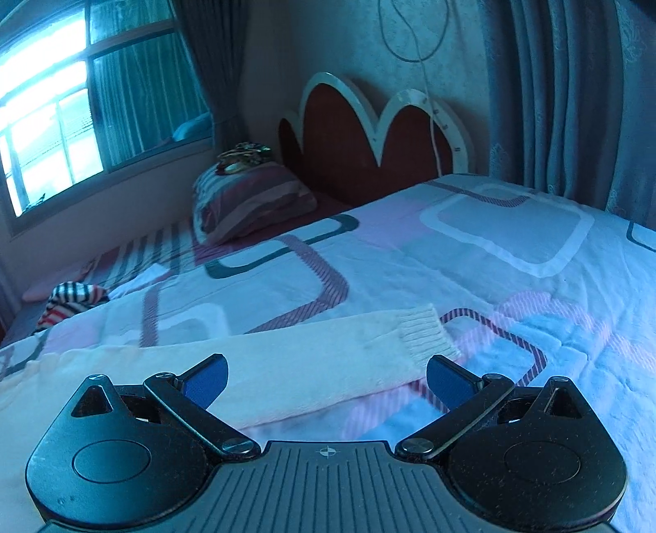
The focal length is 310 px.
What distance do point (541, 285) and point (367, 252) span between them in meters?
0.226

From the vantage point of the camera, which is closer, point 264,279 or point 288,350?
point 288,350

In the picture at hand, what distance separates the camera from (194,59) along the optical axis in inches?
51.41

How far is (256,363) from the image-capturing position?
26.1cm

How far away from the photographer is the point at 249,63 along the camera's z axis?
150.7 cm

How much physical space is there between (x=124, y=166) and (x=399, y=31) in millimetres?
1674

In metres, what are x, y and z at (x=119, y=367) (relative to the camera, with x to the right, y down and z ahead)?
(-0.233, 0.094, 0.274)

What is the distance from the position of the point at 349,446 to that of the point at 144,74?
223.3cm

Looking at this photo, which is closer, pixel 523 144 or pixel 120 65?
pixel 523 144

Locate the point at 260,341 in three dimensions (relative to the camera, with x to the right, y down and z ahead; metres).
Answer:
(-0.065, 0.056, 0.287)

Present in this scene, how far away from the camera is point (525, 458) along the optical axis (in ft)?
0.147

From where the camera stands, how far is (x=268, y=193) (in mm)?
1219

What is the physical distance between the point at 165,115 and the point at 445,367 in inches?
84.70

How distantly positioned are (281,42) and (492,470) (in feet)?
6.838

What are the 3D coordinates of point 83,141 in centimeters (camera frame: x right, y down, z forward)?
(-156.8, -91.3, 133.2)

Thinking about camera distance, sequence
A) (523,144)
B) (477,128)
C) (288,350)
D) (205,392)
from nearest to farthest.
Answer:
1. (205,392)
2. (288,350)
3. (523,144)
4. (477,128)

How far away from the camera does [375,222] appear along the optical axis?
48.6 centimetres

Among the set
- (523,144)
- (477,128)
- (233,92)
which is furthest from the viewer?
(233,92)

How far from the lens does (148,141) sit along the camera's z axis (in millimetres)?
1573

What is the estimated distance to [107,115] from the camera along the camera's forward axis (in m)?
1.331

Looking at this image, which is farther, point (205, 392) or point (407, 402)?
point (407, 402)

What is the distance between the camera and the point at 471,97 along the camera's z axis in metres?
0.640

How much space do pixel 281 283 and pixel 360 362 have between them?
0.164m
